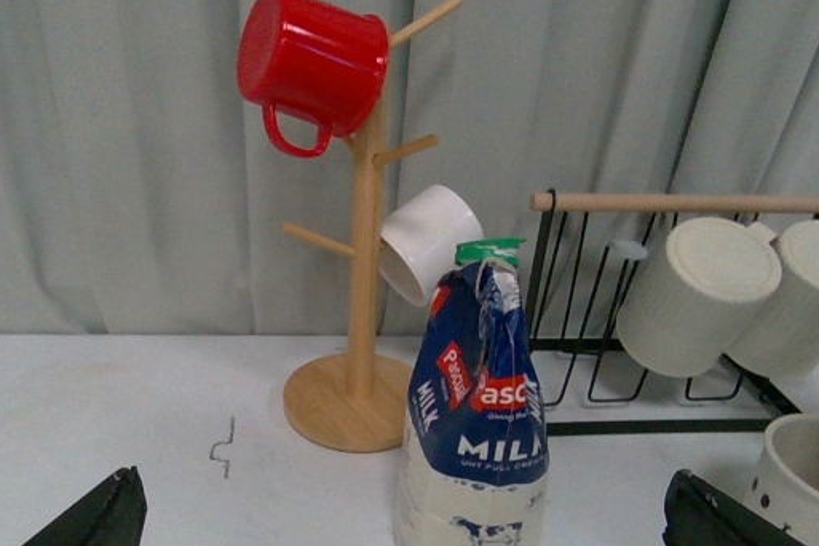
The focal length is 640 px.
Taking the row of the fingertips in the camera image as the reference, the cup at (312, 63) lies above it.
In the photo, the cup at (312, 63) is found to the left of the gripper.
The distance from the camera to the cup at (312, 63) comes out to 35.9 cm.
